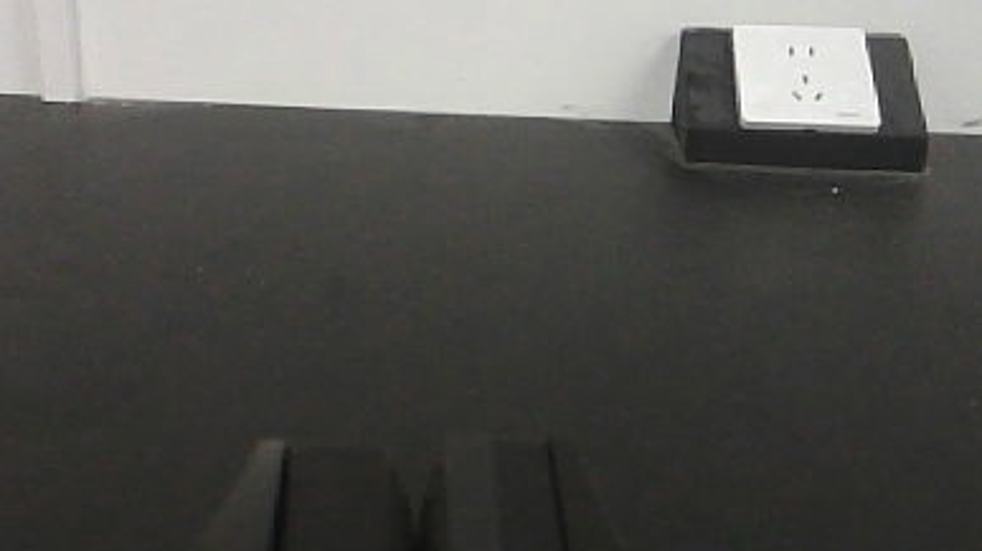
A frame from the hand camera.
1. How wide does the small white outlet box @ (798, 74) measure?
From the image, the width of the small white outlet box @ (798, 74) is estimated at 8.4 cm.
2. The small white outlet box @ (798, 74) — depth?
Along the camera's viewing axis, the small white outlet box @ (798, 74) is 79.3 cm out.
